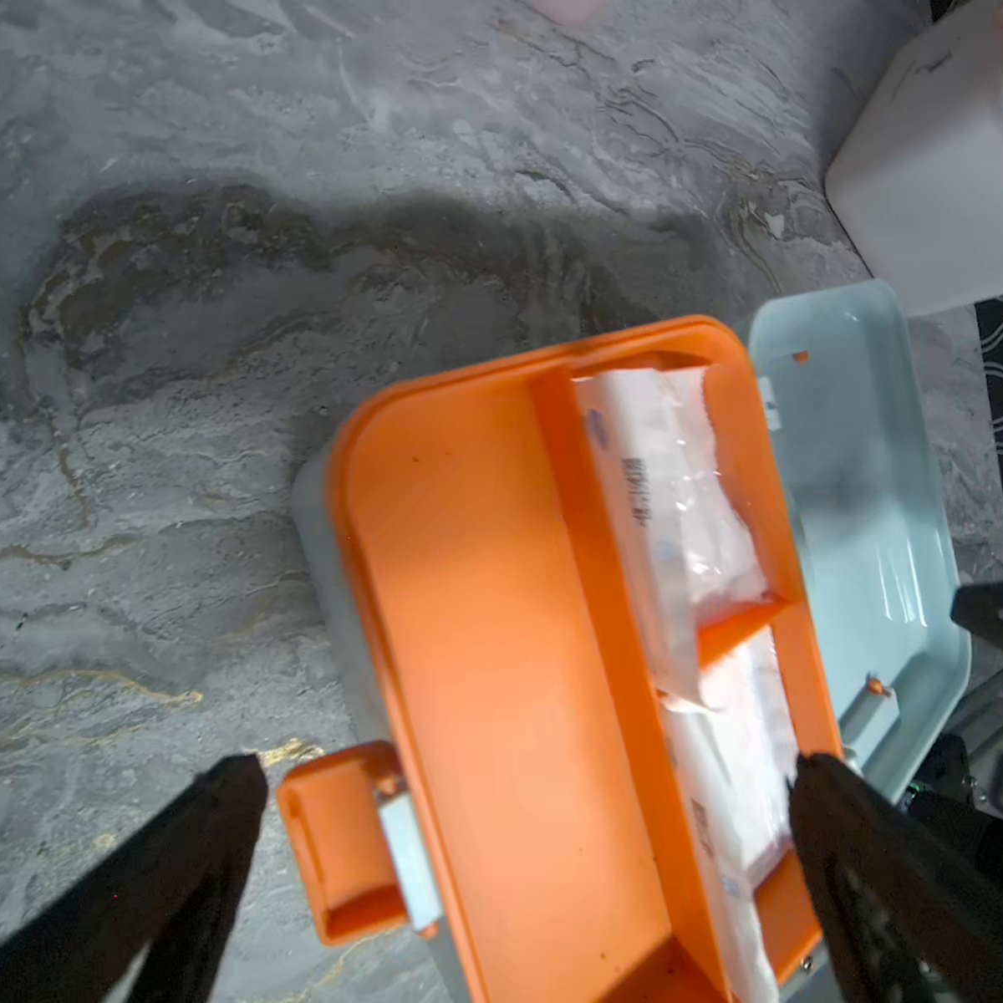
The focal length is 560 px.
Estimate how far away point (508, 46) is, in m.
0.318
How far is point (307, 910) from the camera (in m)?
0.242
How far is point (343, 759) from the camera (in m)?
0.154
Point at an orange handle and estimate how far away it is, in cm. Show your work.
Location: (331, 788)
Endpoints: (329, 755), (384, 929)
Apparent size = √((384 - 329)² + (929 - 755)²) = 182 px
Physical size ≈ 4.8 cm
Distance = focal length × physical size / apparent size = 560 × 4.8 / 182 = 14.8 cm
